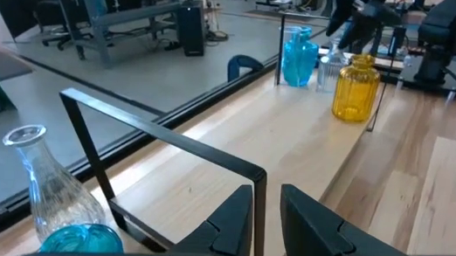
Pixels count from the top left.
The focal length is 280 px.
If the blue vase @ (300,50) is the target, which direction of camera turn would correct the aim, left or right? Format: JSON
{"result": "right"}

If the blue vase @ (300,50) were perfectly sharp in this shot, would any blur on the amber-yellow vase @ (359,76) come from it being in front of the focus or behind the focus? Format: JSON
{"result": "in front of the focus"}

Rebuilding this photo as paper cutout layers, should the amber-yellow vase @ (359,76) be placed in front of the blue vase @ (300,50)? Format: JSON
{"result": "yes"}

